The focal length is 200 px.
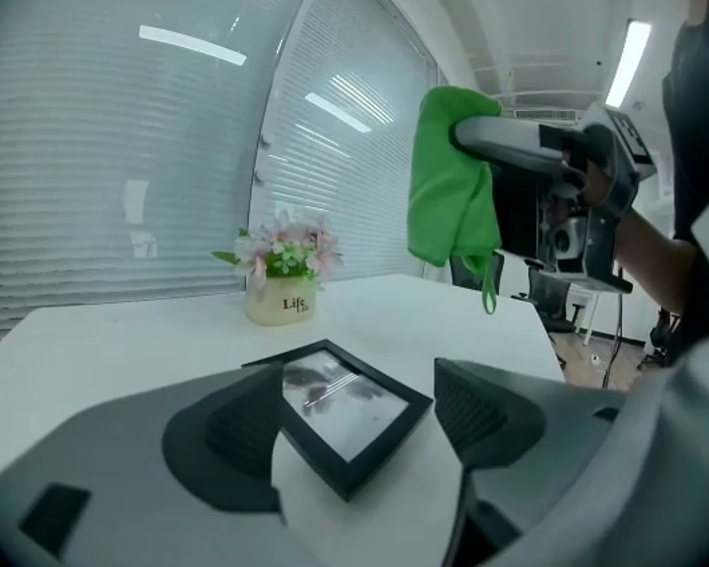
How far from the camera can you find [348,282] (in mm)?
674

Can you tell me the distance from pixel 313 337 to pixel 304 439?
17.1 centimetres

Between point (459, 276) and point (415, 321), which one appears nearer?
point (415, 321)

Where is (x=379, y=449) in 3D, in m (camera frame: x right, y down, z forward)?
(0.016, 0.115, 0.119)

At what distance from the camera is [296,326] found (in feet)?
1.030

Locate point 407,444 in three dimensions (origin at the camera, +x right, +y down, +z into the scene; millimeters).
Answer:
(39, 125, 132)

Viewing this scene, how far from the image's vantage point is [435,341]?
0.304 m

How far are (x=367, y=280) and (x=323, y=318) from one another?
0.408 metres

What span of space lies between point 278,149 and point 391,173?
51.8cm

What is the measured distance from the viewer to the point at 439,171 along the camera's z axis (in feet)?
0.386

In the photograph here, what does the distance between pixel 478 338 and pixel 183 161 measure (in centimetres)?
67.4

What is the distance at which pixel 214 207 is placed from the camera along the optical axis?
37.7cm

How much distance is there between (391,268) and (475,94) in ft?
2.830

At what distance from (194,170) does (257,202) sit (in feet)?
0.527

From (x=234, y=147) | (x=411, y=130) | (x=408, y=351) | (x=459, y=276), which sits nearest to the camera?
(x=408, y=351)

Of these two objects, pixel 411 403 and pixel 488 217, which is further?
pixel 411 403

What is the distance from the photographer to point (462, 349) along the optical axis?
0.282 meters

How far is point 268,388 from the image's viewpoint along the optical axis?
7.3 cm

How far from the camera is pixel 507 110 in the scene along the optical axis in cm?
173.2

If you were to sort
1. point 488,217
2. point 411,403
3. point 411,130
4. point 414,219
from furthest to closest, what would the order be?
1. point 411,130
2. point 411,403
3. point 414,219
4. point 488,217

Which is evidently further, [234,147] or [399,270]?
[399,270]

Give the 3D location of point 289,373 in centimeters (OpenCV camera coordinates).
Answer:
(-6.5, 9.2, 19.2)

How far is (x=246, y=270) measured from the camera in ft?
0.851
